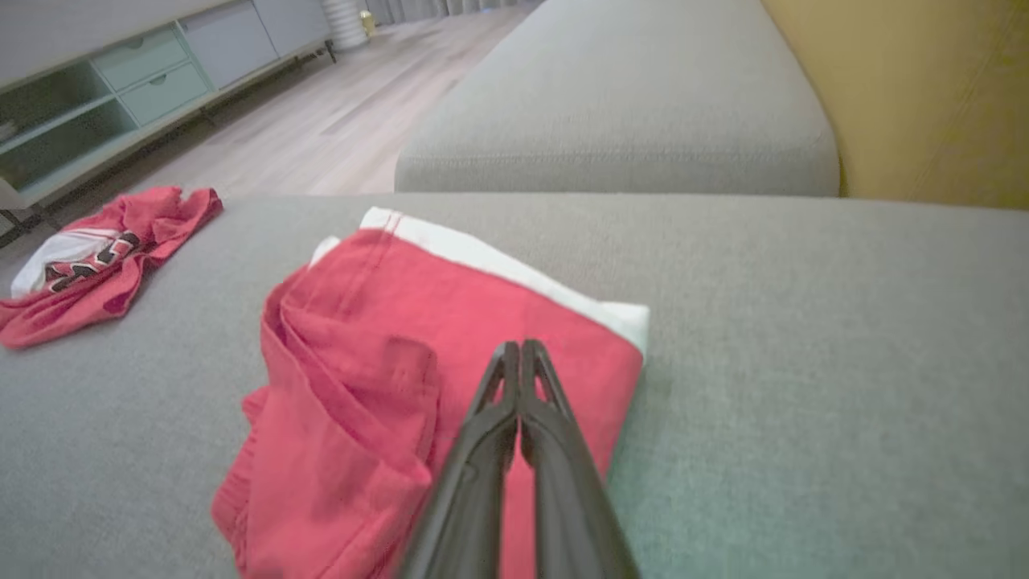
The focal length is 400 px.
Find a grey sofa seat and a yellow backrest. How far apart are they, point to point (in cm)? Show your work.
Grey sofa seat: at (645, 95), depth ≈ 47.3 cm
Yellow backrest: at (916, 63), depth ≈ 32.0 cm
Gap in the image plane ≈ 19.8 cm
Depth gap = 47.3 − 32.0 = 15.3 cm
Distance = √(gap in the image plane² + depth gap²) = √(19.8² + 15.3²) = 25.0 cm
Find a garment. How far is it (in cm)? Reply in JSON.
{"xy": [391, 316], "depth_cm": 17.4}
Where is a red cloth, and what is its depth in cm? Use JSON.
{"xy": [151, 215], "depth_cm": 37.5}
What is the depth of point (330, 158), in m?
1.474
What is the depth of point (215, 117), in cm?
224.7
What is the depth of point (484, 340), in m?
0.160
